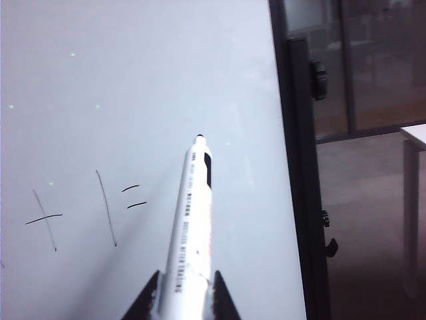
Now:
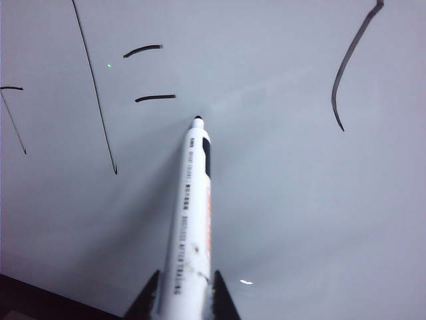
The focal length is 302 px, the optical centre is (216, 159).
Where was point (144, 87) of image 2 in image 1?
[131, 201]
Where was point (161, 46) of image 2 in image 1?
[139, 185]
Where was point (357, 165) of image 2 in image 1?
[221, 213]
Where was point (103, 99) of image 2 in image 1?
[110, 210]
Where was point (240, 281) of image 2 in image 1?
hidden
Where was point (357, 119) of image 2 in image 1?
[215, 197]
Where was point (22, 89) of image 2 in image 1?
[61, 214]
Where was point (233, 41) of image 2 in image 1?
[167, 179]
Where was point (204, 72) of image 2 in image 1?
[157, 191]
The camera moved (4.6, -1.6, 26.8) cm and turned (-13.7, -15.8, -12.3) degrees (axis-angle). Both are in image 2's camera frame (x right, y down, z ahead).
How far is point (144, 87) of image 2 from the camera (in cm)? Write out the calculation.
Match in image 1: (131, 201)
Lens distortion: small
Without the rotation = (131, 201) rotated by (13.7, 15.8, 12.3) degrees = (217, 119)
Disparity in x = 217 - 144 = 73 px
Pixels from centre = 217 - 216 = 1 px
Depth = (focal length · move right - pixels from centre · move ahead) / disparity = (302 · 4.6 - 1 · 26.8) / 73 = (1389.2 - 26.8) / 73 = 1362.4 / 73 = 18.7 cm
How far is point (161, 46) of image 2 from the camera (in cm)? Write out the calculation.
Match in image 1: (139, 185)
Lens distortion: small
Without the rotation = (139, 185) rotated by (13.7, 15.8, 12.3) degrees = (227, 105)
Disparity in x = 227 - 161 = 66 px
Pixels from centre = 227 - 216 = 11 px
Depth = (focal length · move right - pixels from centre · move ahead) / disparity = (302 · 4.6 - 11 · 26.8) / 66 = (1389.2 - 294.8) / 66 = 1094.4 / 66 = 16.6 cm
